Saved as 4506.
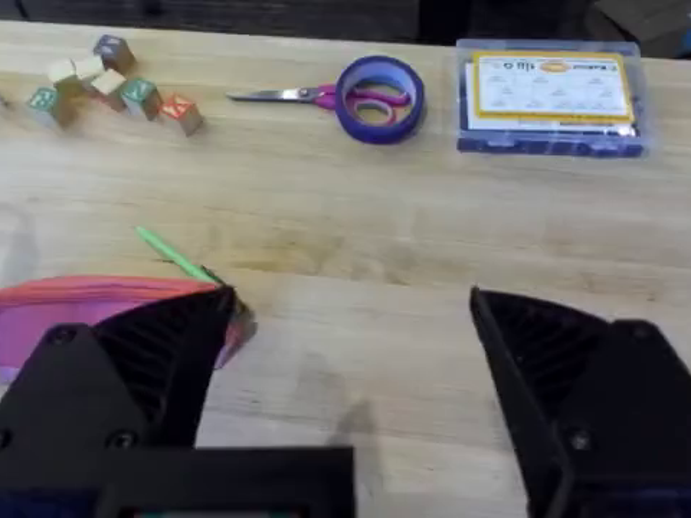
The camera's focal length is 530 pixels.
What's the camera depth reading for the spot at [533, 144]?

It's roughly 54.0cm from the lens.

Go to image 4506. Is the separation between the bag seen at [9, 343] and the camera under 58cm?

Yep.

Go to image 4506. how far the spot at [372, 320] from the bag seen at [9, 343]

About 30.4cm.

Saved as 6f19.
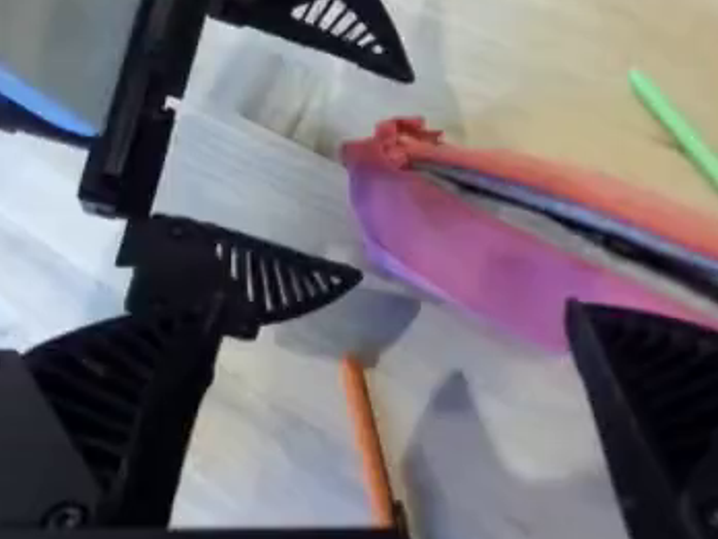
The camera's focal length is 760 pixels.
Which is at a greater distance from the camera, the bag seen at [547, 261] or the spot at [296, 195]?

That's the spot at [296, 195].

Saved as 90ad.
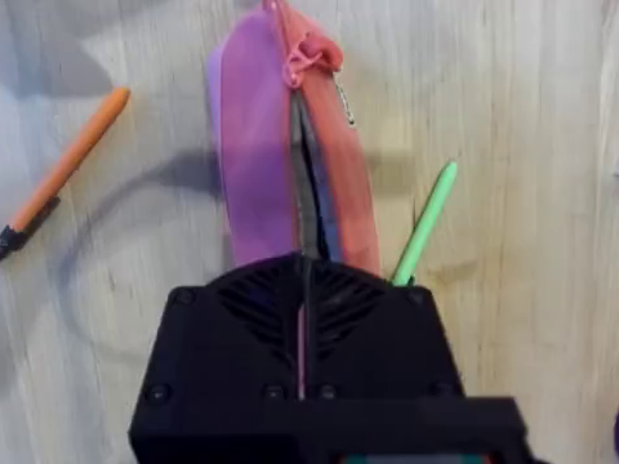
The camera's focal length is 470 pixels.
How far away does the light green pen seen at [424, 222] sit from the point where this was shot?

It's about 32.8cm away.

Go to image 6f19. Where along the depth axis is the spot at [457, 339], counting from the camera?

Close to 41.3cm.

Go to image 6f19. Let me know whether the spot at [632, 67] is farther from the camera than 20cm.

Yep.

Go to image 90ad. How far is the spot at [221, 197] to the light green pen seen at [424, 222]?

~14.0cm

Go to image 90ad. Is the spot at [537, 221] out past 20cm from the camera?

Yep.

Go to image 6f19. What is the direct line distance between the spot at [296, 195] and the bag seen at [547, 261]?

roughly 17.6cm

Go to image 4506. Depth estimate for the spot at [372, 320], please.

It's about 48.8cm away.

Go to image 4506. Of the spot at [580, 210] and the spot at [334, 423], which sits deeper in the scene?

The spot at [580, 210] is further away.

